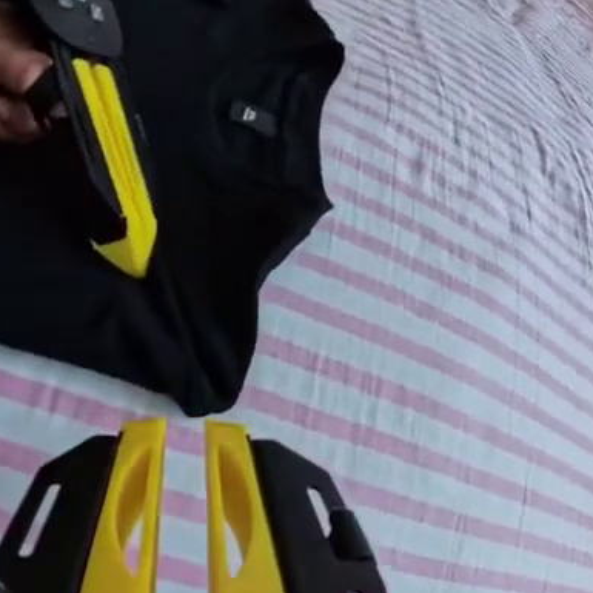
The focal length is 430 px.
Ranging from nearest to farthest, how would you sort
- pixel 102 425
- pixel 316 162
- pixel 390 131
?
pixel 102 425 < pixel 316 162 < pixel 390 131

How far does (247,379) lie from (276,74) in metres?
0.352

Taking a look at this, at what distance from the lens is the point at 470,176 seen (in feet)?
1.822

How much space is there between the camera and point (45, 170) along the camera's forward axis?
31.7cm

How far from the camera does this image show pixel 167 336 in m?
0.300

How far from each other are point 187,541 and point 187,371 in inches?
4.75

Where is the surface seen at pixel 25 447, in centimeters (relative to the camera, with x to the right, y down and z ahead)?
(-17.9, 9.3, 23.3)

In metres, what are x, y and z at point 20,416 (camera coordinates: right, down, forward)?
(-0.184, 0.073, 0.240)

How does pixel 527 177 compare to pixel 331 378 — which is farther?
pixel 527 177

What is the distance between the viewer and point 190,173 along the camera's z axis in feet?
1.231

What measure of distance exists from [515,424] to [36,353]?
0.466 metres

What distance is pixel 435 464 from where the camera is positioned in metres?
0.370

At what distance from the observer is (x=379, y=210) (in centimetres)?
45.7

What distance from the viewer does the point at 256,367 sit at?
333mm

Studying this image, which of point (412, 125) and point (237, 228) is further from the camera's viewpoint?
point (412, 125)

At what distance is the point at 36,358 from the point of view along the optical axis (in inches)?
10.32

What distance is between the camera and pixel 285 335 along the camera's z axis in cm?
35.6

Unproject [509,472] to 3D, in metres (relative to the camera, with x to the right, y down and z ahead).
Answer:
(0.233, 0.165, 0.411)

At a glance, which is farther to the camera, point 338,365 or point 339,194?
point 339,194

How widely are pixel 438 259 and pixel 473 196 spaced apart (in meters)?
0.137

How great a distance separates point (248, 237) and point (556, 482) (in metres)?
0.440

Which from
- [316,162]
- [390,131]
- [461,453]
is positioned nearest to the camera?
[461,453]

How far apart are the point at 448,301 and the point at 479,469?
0.554 feet
